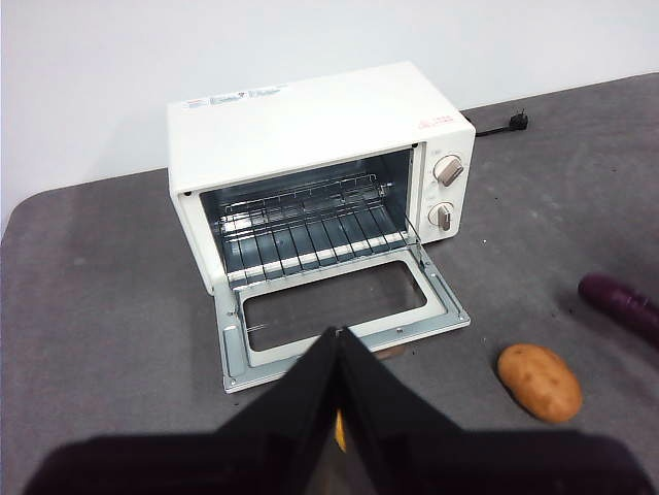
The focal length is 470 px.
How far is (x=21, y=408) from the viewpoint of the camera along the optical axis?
546mm

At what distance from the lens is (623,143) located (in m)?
0.86

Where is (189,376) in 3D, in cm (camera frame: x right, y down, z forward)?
(-17.8, 15.6, 56.7)

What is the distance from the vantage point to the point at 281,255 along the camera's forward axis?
2.162 feet

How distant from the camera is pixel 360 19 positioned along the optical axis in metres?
0.81

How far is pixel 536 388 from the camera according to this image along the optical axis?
0.48 m

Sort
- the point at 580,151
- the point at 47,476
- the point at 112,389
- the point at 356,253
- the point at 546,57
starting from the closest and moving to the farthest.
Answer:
the point at 47,476 → the point at 112,389 → the point at 356,253 → the point at 580,151 → the point at 546,57

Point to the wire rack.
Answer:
(299, 221)

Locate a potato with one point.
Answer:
[540, 382]

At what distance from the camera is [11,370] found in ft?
1.91

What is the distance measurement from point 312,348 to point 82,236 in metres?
0.76

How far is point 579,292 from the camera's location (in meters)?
0.62

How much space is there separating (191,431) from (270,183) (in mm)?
371

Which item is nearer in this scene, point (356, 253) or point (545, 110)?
point (356, 253)

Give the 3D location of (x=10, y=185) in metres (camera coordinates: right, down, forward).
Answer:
(-0.582, -0.112, 0.836)

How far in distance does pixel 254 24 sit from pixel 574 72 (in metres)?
0.68

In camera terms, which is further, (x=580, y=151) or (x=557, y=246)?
(x=580, y=151)

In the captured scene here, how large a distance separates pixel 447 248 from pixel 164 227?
454 millimetres

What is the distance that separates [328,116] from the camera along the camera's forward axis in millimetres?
592
